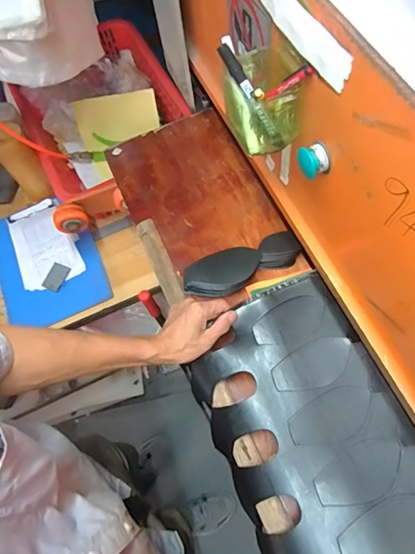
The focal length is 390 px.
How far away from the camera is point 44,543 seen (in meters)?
0.329

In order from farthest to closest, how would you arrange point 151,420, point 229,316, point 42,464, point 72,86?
point 151,420 → point 72,86 → point 229,316 → point 42,464

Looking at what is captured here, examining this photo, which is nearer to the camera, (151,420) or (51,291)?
(51,291)

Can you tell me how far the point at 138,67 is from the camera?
3.620 ft

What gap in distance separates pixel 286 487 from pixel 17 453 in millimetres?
330

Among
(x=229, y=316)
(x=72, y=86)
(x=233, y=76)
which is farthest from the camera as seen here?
(x=72, y=86)

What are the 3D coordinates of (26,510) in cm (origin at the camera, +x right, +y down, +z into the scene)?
(-14.0, 18.1, 32.5)

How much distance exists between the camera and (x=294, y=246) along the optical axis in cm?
64.3

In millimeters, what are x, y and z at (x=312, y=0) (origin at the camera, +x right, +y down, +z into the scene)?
(99, -259, 355)

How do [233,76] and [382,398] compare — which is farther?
[382,398]

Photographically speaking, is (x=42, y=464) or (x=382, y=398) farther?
(x=382, y=398)

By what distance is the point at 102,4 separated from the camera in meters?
1.206

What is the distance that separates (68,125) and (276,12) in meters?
0.717

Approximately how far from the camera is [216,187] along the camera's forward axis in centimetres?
75.9

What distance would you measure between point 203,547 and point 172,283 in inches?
40.26

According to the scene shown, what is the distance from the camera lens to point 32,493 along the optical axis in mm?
336

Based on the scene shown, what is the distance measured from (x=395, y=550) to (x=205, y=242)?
0.512 m

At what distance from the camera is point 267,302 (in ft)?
1.968

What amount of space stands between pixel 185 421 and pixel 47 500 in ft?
3.785

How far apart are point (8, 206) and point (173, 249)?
57.7cm

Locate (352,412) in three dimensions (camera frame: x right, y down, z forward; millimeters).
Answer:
(195, 181, 520)

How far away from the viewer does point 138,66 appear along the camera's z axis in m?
1.107

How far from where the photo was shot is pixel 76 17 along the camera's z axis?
584mm
